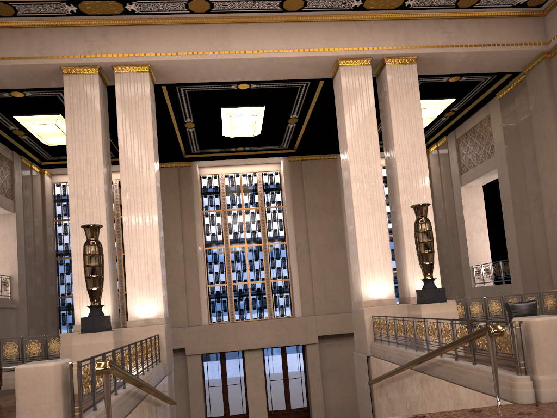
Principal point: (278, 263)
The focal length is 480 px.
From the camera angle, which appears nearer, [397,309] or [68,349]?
[68,349]

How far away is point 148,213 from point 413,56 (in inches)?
263

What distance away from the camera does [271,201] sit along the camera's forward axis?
1749 centimetres

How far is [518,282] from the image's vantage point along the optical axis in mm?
12787

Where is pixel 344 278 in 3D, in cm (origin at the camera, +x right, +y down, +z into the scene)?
(230, 52, 1680)

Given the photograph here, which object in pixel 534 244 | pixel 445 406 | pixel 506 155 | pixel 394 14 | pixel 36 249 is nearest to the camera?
pixel 445 406

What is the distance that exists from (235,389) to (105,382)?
1241 cm

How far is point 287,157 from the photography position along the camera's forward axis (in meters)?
17.0

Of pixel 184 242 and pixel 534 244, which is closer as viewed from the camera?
pixel 534 244

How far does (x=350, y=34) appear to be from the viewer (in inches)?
406

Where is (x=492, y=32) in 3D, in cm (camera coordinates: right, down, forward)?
(476, -515, 1065)

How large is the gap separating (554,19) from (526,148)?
286 centimetres

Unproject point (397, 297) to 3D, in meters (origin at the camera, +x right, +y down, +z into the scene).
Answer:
(4.36, 1.25, 17.60)

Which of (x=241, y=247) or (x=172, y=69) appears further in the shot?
(x=241, y=247)

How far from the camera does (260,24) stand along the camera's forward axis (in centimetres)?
1014

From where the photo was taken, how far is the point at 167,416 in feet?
28.9

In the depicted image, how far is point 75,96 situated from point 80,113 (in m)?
0.36

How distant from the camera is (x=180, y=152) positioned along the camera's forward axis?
1572 cm

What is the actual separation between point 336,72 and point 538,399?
27.3 feet

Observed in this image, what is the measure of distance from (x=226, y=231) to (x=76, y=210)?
793 cm

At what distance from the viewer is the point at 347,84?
1038 centimetres

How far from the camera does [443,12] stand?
10.5 metres

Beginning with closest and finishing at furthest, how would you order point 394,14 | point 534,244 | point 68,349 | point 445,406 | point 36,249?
point 445,406
point 68,349
point 394,14
point 534,244
point 36,249
